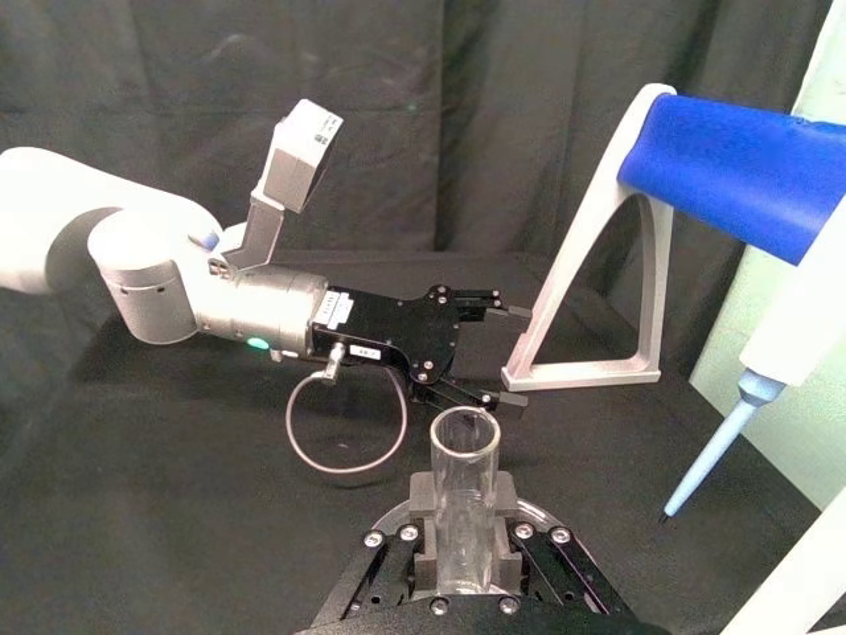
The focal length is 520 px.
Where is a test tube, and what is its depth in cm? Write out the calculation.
Position in the image: (465, 433)
Edges: (435, 500), (495, 500)
Size in pixels = 495 − 435 = 60 px
Real size ≈ 1.5 cm
Distance = focal length × real size ÷ size in pixels = 520 × 1.5 ÷ 60 = 13.0 cm
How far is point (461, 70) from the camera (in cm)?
70.3
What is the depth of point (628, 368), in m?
0.54
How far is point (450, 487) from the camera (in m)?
0.13
